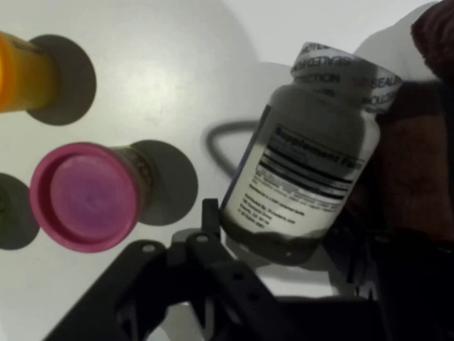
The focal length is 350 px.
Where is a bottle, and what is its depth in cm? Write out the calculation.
Location: (314, 140)
Opposite edges: (257, 253), (356, 56)
Apparent size = sqrt((356 - 257)^2 + (253 - 56)^2) = 220 px
True size ≈ 8.1 cm
Distance = focal length * true size / apparent size = 350 * 8.1 / 220 = 12.9 cm
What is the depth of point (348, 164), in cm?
12.4
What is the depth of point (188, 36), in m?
0.185
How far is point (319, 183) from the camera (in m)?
0.126
